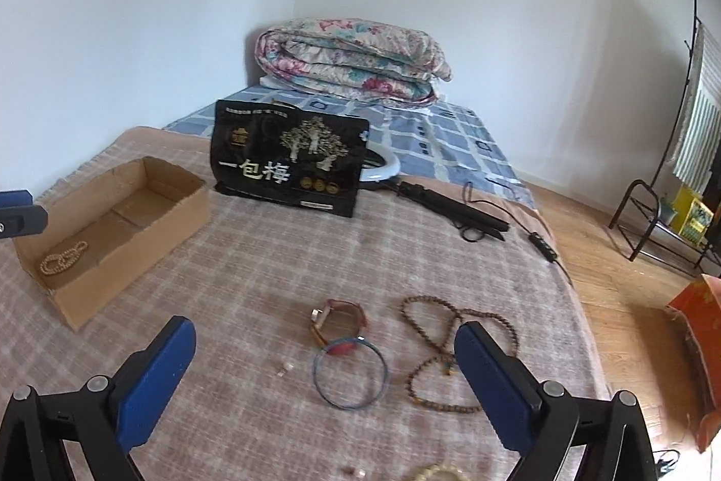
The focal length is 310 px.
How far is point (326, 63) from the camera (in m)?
1.064
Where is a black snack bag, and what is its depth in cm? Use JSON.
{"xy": [275, 152], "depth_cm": 44.7}
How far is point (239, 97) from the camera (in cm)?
104.7
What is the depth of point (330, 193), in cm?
45.2
